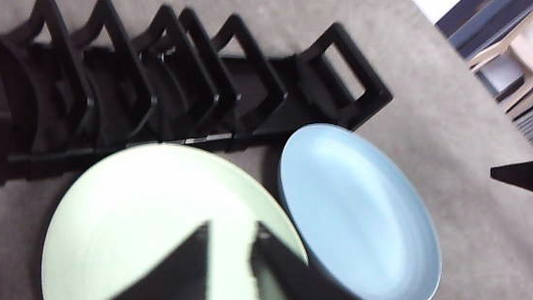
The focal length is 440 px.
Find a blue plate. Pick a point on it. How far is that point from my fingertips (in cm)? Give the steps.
Where the fingertips would meet: pixel (232, 236), depth ≈ 13.3 cm
Blue plate: pixel (361, 216), depth ≈ 45.9 cm
Forward = object depth - fingertip depth = 45.9 - 13.3 = 32.6 cm
Right of the fingertips ≈ 13.5 cm
Down from the fingertips ≈ 4.6 cm
Straight-line distance = √(forward² + right² + down²) = √(32.6² + 13.5² + 4.6²) = 35.6 cm
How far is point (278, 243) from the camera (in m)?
0.11
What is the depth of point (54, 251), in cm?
26.9
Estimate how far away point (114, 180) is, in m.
0.32
